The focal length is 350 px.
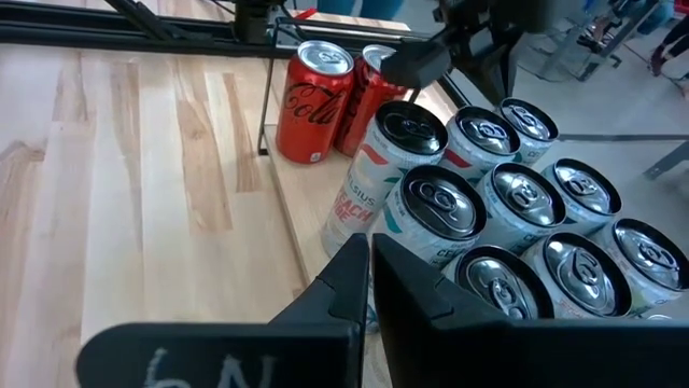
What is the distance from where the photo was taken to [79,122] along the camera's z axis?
0.412 metres

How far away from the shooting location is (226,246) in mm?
366

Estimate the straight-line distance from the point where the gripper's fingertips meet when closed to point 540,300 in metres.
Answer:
0.122

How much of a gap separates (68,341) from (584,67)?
3858 mm

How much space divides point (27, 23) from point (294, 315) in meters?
0.652

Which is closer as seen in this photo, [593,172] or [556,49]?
[593,172]

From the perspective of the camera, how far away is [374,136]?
23.7 centimetres

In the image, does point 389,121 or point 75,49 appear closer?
point 389,121

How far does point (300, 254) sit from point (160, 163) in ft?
0.680

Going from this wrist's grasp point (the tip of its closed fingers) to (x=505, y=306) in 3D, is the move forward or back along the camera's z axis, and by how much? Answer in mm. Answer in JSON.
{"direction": "forward", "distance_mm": 62}

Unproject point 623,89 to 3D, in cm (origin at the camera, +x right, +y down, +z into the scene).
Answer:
(274.8, -99.7, 336.1)

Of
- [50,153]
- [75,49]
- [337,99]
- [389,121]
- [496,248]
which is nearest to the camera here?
[496,248]

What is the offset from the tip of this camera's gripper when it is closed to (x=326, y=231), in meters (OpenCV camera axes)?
(-0.024, 0.018, 0.223)

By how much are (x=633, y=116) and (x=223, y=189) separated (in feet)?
12.418

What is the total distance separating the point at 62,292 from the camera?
0.297m

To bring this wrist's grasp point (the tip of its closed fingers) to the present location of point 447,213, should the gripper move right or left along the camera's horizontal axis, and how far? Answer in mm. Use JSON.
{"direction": "right", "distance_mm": 50}

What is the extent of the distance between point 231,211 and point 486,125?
274mm

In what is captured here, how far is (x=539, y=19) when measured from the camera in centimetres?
22.5

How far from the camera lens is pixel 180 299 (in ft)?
1.051

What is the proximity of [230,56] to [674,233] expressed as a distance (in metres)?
2.719

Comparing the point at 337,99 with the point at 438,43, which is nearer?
the point at 438,43

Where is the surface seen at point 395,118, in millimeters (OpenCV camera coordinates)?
(38, -52, 244)

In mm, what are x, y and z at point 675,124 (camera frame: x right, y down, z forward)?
(3051, -622, 3160)

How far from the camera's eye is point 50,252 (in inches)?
12.36

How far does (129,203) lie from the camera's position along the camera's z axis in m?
0.365

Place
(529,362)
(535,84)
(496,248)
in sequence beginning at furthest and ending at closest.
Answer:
(535,84) > (496,248) > (529,362)

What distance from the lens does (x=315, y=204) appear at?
0.375 meters
